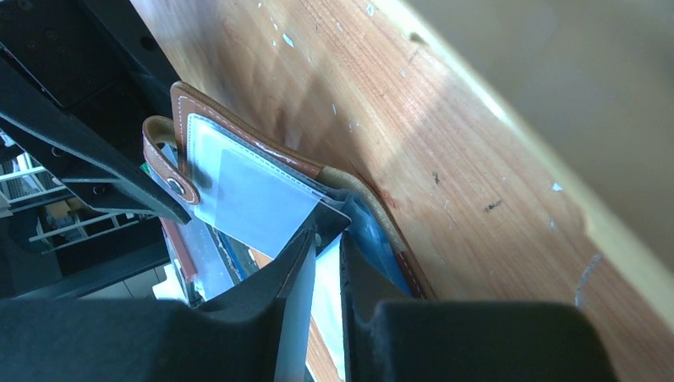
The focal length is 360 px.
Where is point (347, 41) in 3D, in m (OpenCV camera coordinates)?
(0.004, -0.048, 0.117)

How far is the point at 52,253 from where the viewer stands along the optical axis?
4.349 metres

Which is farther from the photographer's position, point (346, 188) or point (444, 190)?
point (346, 188)

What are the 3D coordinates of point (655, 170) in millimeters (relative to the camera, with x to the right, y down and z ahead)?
(54, -3, 61)

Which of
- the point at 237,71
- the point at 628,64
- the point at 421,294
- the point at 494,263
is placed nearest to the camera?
the point at 628,64

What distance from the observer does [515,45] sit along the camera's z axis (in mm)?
73

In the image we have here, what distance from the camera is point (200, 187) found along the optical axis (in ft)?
0.526

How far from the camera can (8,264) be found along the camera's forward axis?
4.190 m

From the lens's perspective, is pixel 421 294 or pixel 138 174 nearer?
pixel 421 294

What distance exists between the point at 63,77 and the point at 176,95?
0.370 ft

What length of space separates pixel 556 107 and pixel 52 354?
8.4 centimetres

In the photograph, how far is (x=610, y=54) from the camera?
2.39 inches

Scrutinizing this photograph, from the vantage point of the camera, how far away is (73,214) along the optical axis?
4587 mm

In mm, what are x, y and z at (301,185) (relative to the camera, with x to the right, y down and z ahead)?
(-13, -2, 130)

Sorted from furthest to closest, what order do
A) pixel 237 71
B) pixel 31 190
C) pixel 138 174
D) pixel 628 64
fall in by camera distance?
pixel 31 190, pixel 237 71, pixel 138 174, pixel 628 64

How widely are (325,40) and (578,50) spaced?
83mm

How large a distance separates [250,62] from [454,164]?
0.131 m

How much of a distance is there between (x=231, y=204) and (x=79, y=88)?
0.119m

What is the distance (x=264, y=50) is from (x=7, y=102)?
116 millimetres

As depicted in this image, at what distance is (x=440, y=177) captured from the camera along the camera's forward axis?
0.338 ft

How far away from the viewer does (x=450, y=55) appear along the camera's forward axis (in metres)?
0.087

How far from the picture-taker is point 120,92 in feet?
0.696
